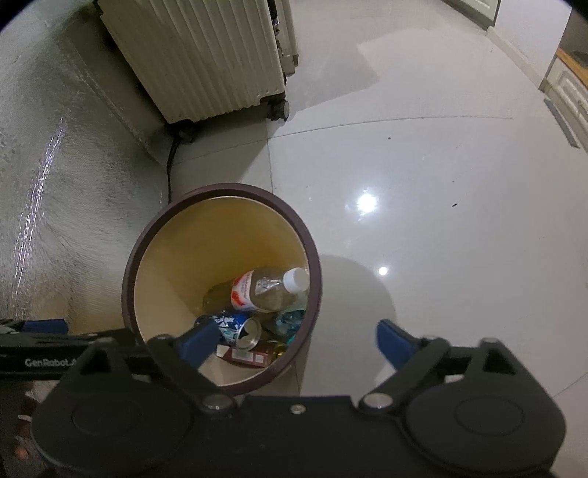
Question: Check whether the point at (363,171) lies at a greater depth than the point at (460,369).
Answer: yes

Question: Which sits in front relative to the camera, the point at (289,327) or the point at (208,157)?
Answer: the point at (289,327)

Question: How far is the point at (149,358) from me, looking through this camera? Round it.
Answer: 7 centimetres

